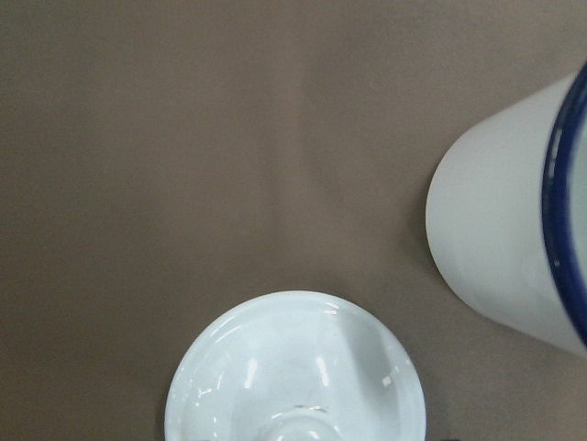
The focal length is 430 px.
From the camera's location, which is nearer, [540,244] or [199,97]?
[540,244]

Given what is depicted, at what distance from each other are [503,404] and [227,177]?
0.528 ft

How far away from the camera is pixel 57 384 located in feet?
0.598

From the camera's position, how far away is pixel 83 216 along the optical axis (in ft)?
0.605

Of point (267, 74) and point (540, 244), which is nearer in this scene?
point (540, 244)

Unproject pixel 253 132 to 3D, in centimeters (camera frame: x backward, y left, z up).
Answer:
(-18.9, 1.8, 4.0)

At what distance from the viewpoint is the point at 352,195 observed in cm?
19.1

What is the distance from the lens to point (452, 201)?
0.164 meters

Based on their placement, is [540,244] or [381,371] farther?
[381,371]

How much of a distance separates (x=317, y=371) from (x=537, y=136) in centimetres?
11.7

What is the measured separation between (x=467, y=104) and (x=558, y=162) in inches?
4.12

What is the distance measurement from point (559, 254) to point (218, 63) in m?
0.152

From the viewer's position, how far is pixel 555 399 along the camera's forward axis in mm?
195

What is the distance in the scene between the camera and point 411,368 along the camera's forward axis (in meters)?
0.176

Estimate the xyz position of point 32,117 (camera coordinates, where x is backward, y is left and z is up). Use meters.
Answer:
(-0.184, 0.113, 0.046)

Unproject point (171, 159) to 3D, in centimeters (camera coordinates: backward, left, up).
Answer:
(-18.7, 5.4, 2.8)

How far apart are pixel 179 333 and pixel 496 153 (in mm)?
143

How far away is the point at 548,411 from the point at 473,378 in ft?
0.128

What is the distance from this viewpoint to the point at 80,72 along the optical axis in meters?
0.185

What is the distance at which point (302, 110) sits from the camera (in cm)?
19.0

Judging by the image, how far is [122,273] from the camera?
0.185 m
